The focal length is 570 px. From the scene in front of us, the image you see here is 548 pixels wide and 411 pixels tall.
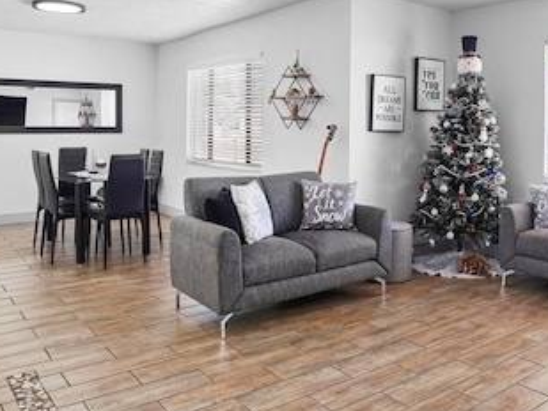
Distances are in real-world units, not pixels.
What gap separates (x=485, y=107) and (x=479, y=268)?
1460mm

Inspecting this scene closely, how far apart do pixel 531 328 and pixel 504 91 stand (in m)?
2.70

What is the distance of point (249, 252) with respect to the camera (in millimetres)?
3821

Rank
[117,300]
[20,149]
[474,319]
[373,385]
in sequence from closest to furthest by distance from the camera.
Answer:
[373,385]
[474,319]
[117,300]
[20,149]

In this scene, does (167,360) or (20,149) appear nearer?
(167,360)

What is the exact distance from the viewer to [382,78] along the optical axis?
524cm

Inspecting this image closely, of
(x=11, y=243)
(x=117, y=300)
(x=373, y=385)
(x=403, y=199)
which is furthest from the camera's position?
(x=11, y=243)

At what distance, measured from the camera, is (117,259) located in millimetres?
5850

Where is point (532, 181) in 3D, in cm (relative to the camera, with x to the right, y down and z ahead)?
(252, -23, 526)

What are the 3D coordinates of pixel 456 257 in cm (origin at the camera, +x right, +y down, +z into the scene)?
(176, 50, 535)

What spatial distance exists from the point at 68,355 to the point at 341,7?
11.7 feet

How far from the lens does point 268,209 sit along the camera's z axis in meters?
4.28

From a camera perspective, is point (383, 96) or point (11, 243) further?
point (11, 243)

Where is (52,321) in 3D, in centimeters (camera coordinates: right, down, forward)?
(-143, 74, 408)

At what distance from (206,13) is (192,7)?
280 millimetres

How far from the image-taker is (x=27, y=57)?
310 inches

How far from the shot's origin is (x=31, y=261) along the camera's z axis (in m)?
5.79

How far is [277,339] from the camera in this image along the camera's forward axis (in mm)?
3627

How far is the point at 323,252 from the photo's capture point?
404cm

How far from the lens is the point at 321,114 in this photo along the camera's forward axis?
5.49m

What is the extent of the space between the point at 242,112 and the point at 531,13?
348 centimetres

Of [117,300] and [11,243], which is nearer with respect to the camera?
[117,300]

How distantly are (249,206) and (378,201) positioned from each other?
180 centimetres
